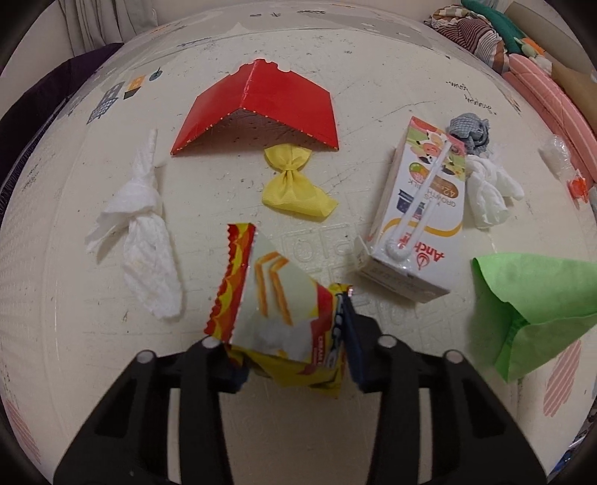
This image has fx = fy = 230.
### From the viewpoint of this shot, is the spot at pixel (x=441, y=239) under 60 millimetres away?
No.

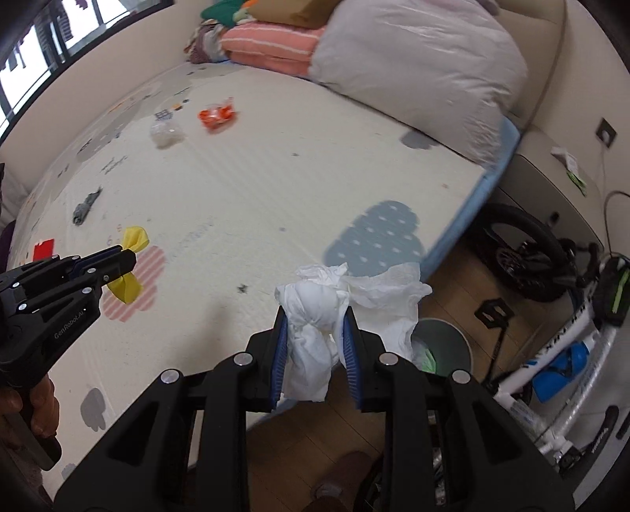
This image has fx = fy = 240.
### From the viewpoint of this shot, is the spot at pixel (x=423, y=247) under 200 millimetres away?
No.

